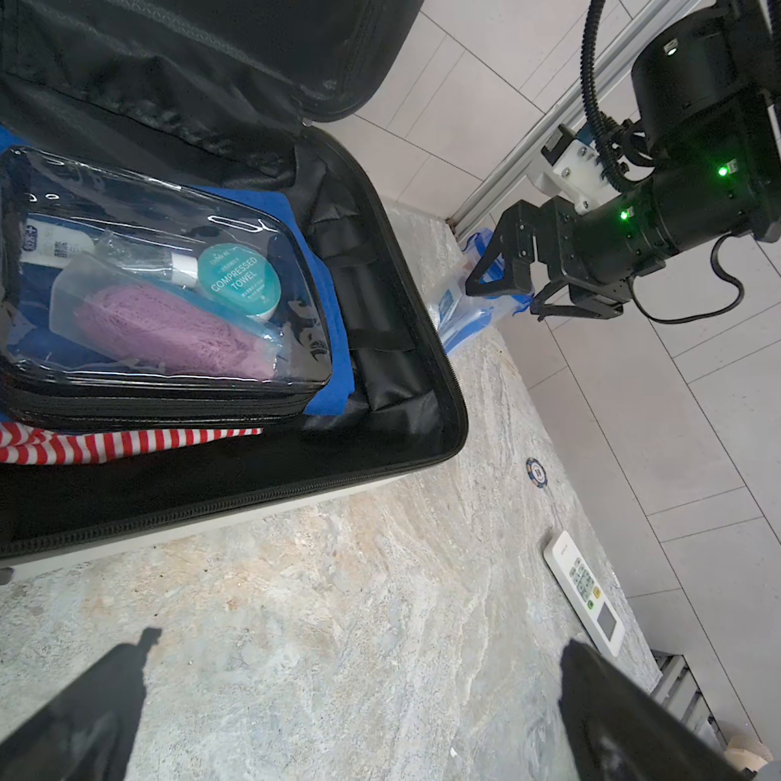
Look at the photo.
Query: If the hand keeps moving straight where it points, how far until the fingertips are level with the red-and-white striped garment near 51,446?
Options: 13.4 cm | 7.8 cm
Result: 13.4 cm
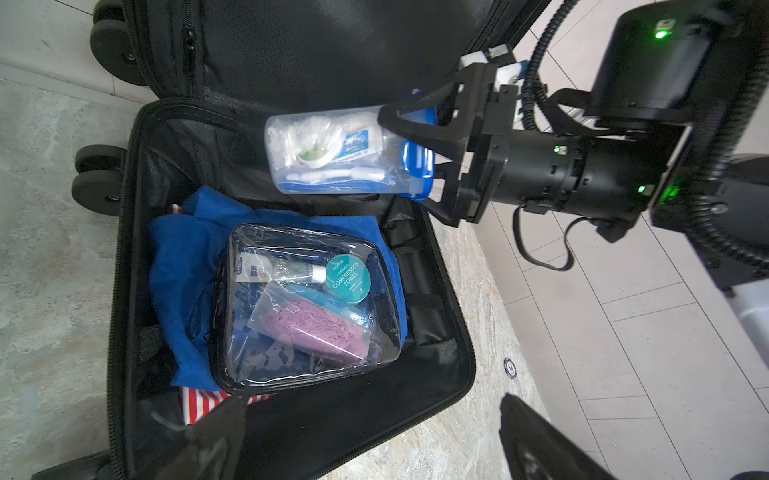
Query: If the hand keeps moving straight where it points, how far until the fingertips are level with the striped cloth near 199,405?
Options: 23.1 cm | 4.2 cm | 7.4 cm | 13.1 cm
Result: 7.4 cm
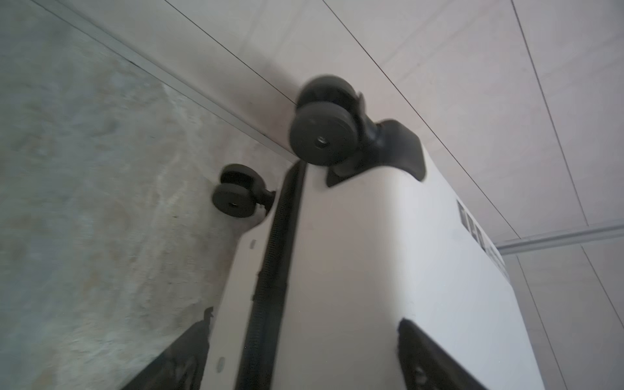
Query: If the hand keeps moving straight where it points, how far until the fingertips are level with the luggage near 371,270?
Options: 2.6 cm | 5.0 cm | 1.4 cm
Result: 2.6 cm
